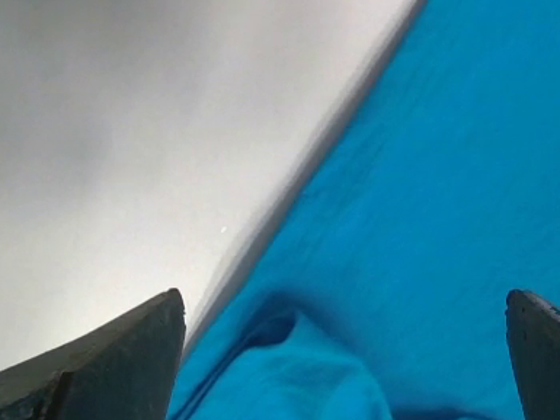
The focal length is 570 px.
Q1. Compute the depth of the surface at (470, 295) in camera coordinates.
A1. 0.249m.

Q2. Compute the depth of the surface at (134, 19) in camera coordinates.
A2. 0.165m.

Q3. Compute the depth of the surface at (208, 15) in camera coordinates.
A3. 0.171m.

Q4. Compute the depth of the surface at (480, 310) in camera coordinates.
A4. 0.255m.

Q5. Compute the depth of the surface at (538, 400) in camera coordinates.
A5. 0.116m.

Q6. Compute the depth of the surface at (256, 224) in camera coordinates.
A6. 0.204m.

